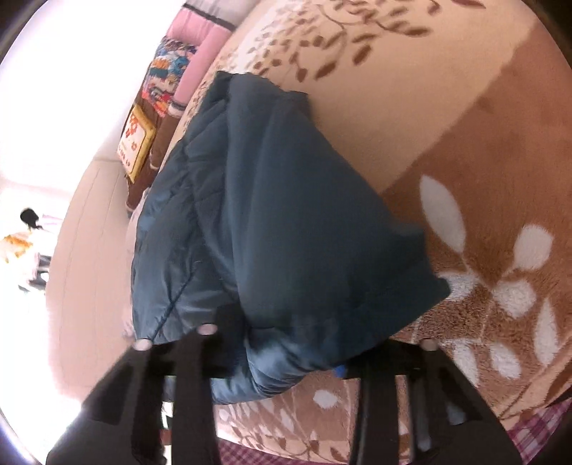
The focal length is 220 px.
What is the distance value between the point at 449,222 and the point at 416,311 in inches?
1.67

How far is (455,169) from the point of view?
7.6cm

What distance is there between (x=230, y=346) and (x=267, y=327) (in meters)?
0.02

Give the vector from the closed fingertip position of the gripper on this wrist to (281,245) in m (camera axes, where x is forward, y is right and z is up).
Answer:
(-0.033, -0.002, 0.032)

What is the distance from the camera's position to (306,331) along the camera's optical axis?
0.271 ft

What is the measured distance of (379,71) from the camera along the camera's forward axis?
4.32 inches

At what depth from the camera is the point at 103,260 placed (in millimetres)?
914

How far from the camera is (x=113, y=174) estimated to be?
4.044 feet

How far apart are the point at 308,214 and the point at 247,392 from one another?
0.12m

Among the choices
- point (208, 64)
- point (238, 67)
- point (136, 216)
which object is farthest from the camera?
point (136, 216)

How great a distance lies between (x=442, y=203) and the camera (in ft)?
0.27

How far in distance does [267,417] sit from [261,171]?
205 millimetres

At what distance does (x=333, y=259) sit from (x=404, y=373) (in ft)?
0.18

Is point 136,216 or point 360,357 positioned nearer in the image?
point 360,357

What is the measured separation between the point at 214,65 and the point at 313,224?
0.74 m

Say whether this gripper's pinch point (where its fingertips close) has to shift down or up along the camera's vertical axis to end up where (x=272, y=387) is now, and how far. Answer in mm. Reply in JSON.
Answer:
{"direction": "down", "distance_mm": 49}

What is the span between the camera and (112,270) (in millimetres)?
923

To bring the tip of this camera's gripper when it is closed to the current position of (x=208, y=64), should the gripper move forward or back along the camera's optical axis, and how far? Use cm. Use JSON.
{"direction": "forward", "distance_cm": 48.2}

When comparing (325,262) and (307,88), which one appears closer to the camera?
(325,262)

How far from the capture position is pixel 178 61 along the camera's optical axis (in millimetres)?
636

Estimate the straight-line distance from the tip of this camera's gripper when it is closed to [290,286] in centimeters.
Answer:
4.3

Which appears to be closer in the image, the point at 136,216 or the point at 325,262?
the point at 325,262

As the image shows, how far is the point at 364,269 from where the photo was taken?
8.0cm

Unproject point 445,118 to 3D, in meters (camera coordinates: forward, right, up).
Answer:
(0.079, 0.082, 0.060)

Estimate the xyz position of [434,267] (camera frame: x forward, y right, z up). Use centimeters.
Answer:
(8.1, 6.6, -1.4)

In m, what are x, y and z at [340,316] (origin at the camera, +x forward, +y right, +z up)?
(0.079, 0.021, -0.031)

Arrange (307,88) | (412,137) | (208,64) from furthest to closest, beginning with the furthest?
(208,64) > (307,88) > (412,137)
